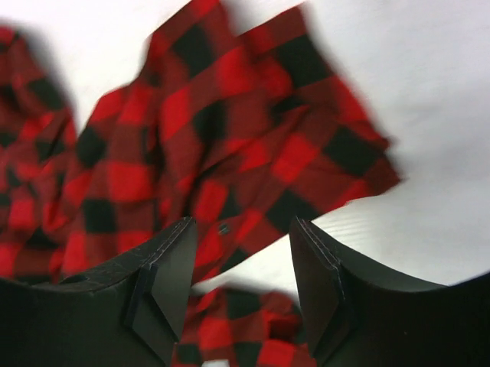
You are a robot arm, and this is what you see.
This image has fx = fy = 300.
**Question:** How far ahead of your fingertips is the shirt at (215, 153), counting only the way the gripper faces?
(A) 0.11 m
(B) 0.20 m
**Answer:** A

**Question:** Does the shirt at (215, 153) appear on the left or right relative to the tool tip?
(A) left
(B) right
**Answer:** A

